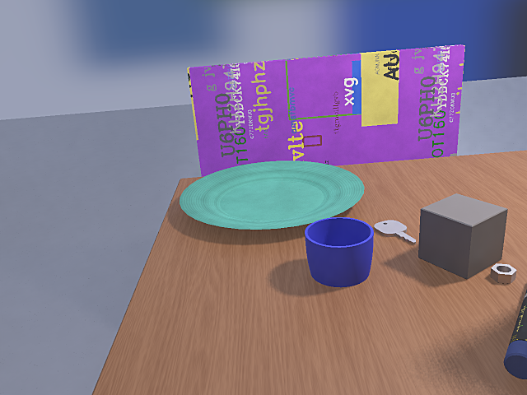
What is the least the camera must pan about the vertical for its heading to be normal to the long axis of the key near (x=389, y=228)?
68°
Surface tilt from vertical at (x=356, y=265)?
4°
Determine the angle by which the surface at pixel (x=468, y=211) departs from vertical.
90°
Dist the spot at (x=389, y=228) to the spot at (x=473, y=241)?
10.7 centimeters
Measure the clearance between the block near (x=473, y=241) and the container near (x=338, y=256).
4.4 centimeters
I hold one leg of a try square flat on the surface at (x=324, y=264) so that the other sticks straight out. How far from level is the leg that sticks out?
4°
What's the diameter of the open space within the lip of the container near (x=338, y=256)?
5.2 centimeters
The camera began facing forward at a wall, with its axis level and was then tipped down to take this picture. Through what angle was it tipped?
22°
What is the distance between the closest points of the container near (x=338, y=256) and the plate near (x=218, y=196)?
4.2 centimeters
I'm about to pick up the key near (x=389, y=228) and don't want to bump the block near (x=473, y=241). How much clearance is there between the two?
1.8 centimeters
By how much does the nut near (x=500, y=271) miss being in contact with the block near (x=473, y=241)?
0.8 centimeters
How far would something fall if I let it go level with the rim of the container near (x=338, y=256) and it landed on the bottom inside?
3.3 centimeters
